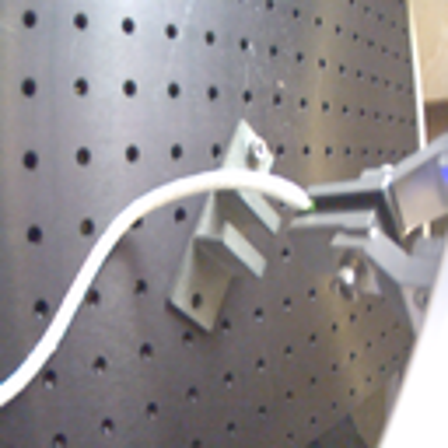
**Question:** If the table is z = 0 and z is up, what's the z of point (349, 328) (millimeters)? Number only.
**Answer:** 0

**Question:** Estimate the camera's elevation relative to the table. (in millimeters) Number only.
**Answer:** 169

